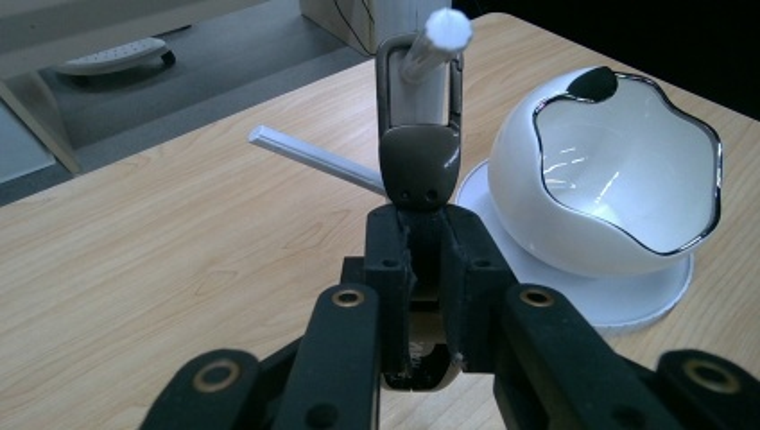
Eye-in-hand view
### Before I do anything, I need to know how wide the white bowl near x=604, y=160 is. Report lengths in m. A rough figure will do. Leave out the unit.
0.14

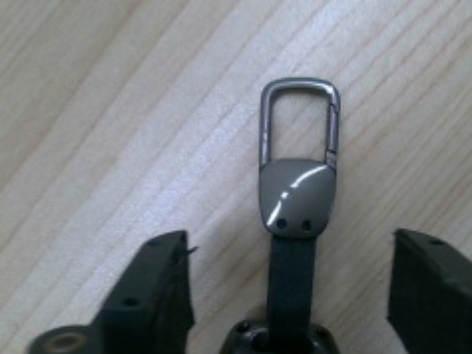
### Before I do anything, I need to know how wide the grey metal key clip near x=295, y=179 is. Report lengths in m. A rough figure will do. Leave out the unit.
0.02

